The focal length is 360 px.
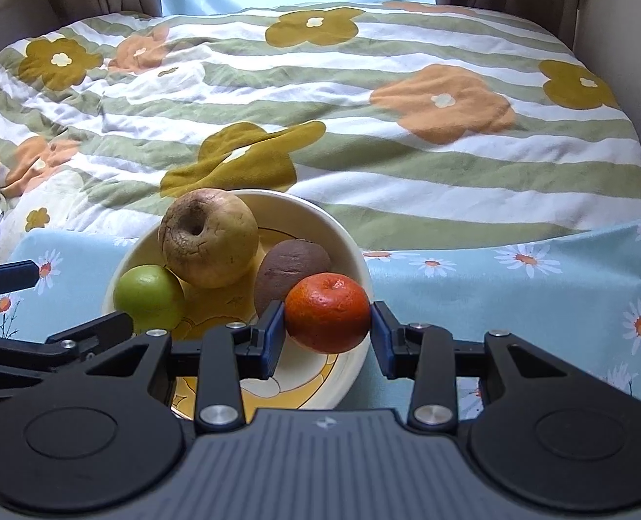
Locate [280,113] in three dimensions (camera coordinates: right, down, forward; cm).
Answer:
(-8.0, -28.8, 67.7)

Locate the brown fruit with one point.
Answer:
(291, 272)

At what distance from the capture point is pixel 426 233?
497 mm

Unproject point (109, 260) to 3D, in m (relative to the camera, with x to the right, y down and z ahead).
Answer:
(-0.203, 0.004, 0.310)

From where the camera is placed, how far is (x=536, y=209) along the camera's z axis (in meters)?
0.477

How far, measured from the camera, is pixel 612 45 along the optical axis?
0.670 meters

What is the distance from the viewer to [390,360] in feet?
0.328

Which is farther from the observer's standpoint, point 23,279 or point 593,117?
point 593,117

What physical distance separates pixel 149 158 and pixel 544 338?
2.384 ft

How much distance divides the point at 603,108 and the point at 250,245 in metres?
0.791

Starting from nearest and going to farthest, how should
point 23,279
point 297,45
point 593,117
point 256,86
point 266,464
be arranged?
1. point 266,464
2. point 23,279
3. point 593,117
4. point 256,86
5. point 297,45

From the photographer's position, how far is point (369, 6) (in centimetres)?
89.2

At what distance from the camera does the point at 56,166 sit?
70.2cm

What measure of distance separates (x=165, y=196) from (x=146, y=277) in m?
0.407

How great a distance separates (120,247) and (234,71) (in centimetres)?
64.5

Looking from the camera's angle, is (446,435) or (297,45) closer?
(446,435)

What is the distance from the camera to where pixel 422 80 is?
0.679 meters

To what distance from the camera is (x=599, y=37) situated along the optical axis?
28.46 inches
